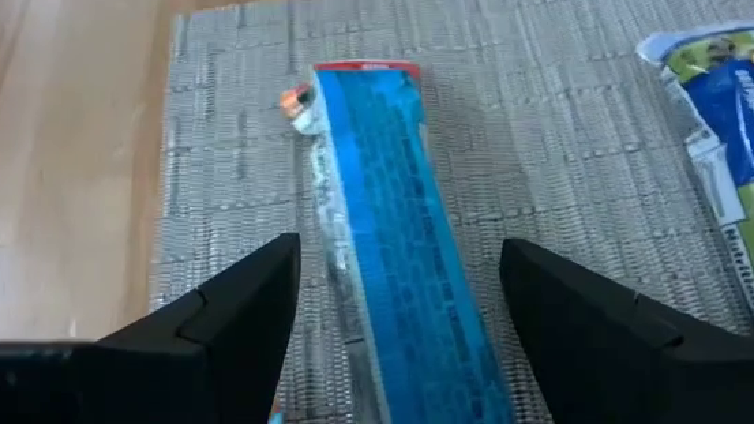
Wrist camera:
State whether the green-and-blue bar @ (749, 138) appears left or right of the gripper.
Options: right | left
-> right
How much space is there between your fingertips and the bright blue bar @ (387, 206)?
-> 1.5 centimetres
